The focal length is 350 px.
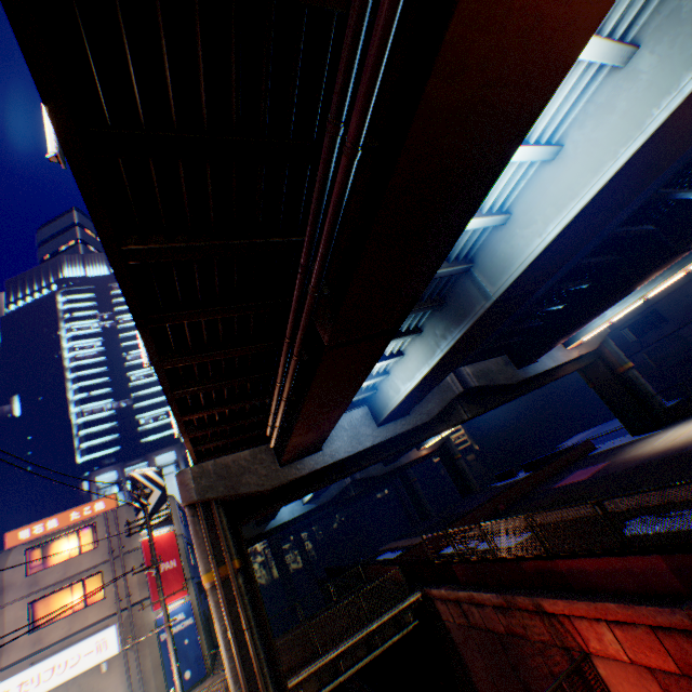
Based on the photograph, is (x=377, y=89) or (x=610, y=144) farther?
(x=610, y=144)

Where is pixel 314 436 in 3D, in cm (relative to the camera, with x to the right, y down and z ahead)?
(-131, 372, 1426)

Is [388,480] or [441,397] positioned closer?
[441,397]

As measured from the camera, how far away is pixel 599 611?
8.63 metres

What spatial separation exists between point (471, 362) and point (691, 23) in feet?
60.7

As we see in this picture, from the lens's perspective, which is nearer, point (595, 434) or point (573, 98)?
point (573, 98)

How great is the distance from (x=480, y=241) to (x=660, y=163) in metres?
3.88

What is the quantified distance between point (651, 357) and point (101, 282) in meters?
82.1

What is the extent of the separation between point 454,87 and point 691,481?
8.27 m

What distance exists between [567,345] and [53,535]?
3696 cm

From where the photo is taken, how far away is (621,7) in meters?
5.54

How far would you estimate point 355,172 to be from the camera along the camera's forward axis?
5.01m

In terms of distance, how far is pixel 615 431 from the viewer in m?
37.0

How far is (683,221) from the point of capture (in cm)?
1427

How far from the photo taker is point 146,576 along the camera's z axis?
2238 cm

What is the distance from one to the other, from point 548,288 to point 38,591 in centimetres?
3303

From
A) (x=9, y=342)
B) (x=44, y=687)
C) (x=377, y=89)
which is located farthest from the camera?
(x=9, y=342)

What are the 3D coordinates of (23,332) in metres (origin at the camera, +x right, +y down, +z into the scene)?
(-51.83, -2.17, 55.56)

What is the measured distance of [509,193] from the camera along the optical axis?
8.67 metres

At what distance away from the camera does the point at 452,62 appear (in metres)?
3.47

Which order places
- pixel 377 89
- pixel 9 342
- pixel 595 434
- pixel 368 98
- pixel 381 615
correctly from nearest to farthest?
pixel 368 98 < pixel 377 89 < pixel 381 615 < pixel 595 434 < pixel 9 342

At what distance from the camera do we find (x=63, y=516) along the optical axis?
22531 millimetres

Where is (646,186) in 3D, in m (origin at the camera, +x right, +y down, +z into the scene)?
(6.88, -3.66, 7.93)
